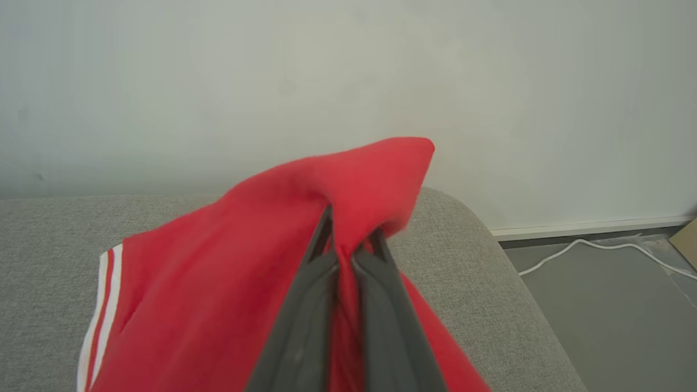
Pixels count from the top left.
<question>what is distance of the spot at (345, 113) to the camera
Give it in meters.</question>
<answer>The depth is 0.407 meters.</answer>
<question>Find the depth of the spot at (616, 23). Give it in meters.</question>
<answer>It's about 0.386 meters away.</answer>
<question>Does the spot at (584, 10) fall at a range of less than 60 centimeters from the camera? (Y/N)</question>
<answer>Y</answer>
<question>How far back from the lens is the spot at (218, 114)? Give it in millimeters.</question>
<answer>Approximately 368 millimeters.</answer>
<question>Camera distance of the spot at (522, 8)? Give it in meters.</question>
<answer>About 0.345 meters.</answer>
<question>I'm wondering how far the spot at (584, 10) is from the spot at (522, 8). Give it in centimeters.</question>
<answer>Just about 9.0 centimeters.</answer>
